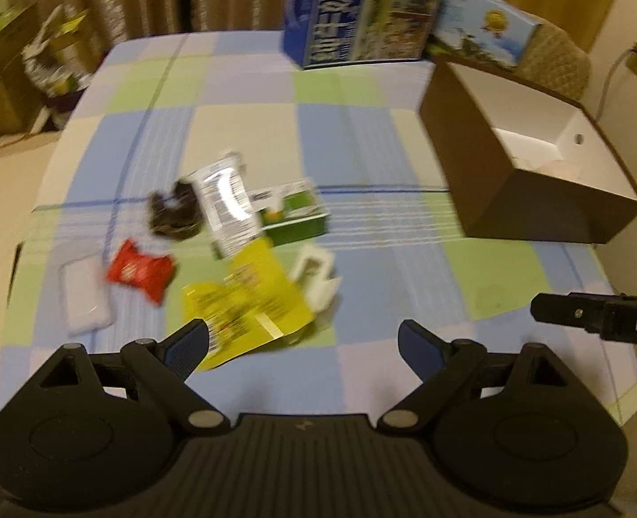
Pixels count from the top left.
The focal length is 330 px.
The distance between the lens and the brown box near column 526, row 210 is 33.0 centimetres.
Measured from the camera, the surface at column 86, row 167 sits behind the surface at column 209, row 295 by 5.9 centimetres.
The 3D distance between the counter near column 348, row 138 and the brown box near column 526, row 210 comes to 24.8 centimetres.
